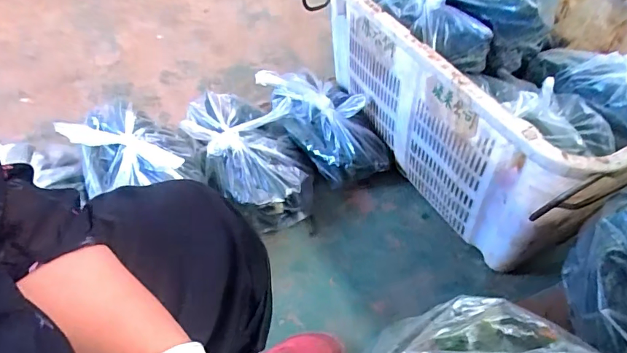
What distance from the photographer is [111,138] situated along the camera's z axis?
0.813 metres

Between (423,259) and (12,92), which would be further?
(12,92)

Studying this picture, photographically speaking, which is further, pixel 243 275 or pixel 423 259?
pixel 423 259

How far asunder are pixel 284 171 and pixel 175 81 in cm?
49.2

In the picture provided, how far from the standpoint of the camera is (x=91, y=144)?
0.823 m

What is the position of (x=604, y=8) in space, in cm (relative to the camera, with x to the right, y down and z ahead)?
(58.4, -33.7, 88.5)

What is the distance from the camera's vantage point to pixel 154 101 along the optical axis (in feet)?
3.809

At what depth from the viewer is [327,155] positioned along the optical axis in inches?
36.85

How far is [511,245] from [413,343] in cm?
36.9

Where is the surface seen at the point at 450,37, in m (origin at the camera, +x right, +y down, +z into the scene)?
(0.243, -0.246, 0.782)

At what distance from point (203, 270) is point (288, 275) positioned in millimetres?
506

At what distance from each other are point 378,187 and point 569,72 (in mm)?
422

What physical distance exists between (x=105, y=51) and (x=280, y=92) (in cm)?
63.9

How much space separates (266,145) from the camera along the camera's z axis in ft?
3.082

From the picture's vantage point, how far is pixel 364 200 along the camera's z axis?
3.091 feet

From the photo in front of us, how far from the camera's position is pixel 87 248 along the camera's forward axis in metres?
0.312

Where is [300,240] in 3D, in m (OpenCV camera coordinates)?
(-0.027, 0.130, 0.897)

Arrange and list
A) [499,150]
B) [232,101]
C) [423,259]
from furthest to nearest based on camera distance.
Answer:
[232,101]
[423,259]
[499,150]

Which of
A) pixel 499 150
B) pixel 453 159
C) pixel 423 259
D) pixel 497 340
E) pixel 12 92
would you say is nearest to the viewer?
pixel 497 340

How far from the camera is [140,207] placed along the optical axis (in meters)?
0.372

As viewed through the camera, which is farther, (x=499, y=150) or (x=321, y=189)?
(x=321, y=189)

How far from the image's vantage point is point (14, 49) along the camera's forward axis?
1.239 meters

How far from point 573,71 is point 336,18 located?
0.477m
